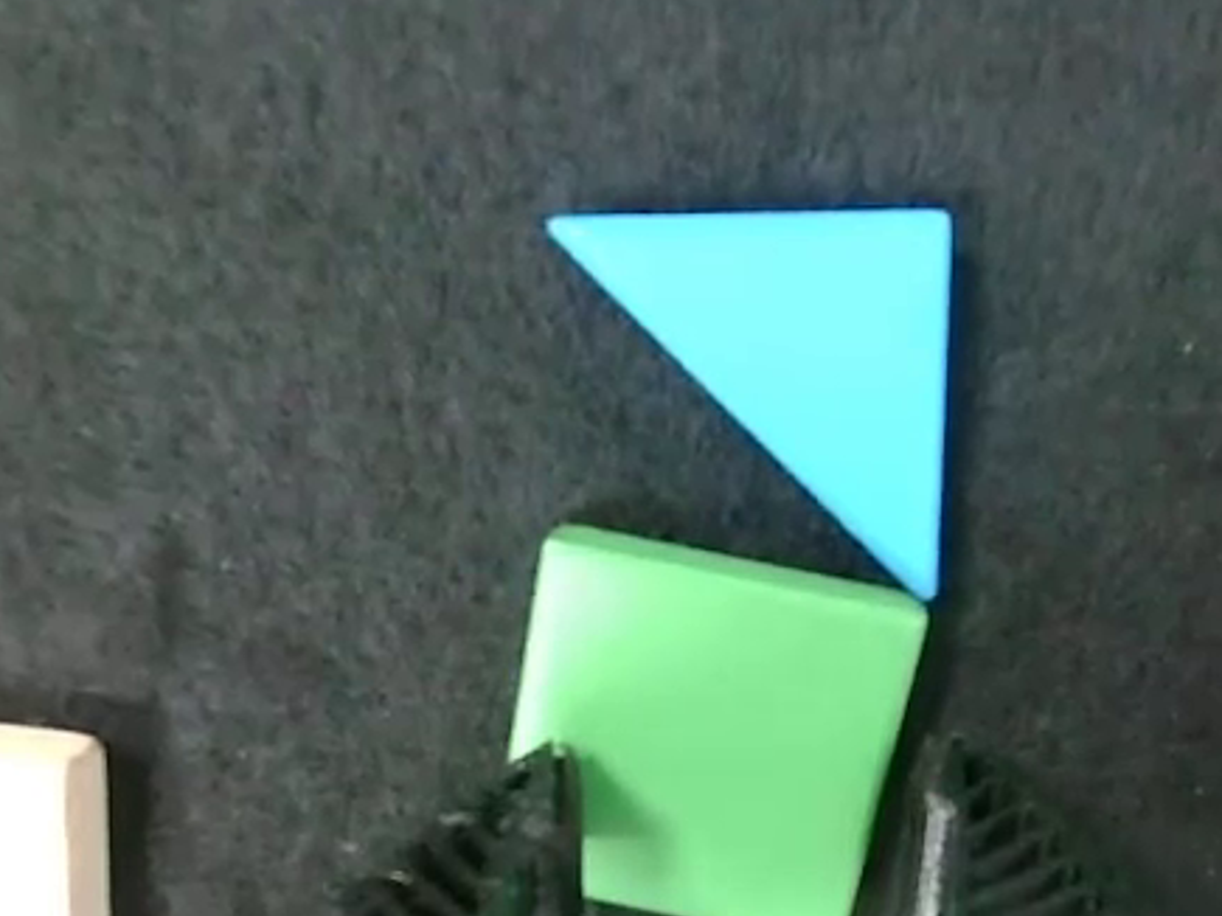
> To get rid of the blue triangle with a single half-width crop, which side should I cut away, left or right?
right
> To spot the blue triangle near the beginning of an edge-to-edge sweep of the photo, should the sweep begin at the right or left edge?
right
